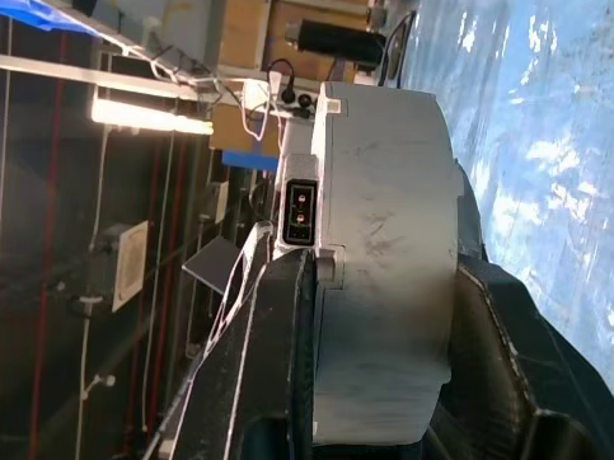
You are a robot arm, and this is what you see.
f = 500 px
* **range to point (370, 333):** 8.8 cm.
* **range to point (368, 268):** 8.7 cm.
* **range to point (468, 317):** 8.0 cm.
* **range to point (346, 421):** 10.2 cm.
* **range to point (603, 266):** 19.6 cm.
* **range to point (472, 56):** 43.5 cm.
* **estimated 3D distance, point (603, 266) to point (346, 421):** 14.7 cm.
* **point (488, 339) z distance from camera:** 7.1 cm.
